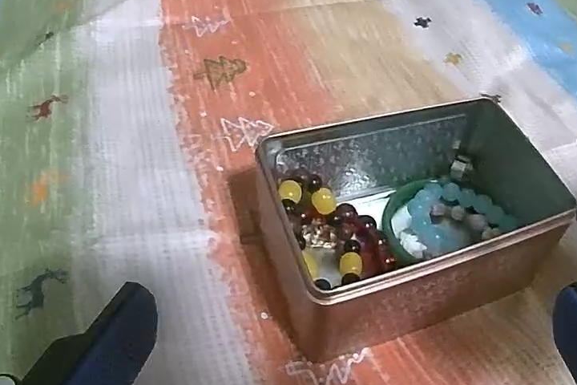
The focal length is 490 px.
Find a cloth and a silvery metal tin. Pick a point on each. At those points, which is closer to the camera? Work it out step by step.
Cloth: at (106, 121), depth ≈ 31.5 cm
Silvery metal tin: at (426, 265), depth ≈ 19.6 cm
Comparison: 19.6 < 31.5
Closer: silvery metal tin
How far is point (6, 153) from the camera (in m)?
0.283
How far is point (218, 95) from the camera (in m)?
0.348
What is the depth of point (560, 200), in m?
0.233
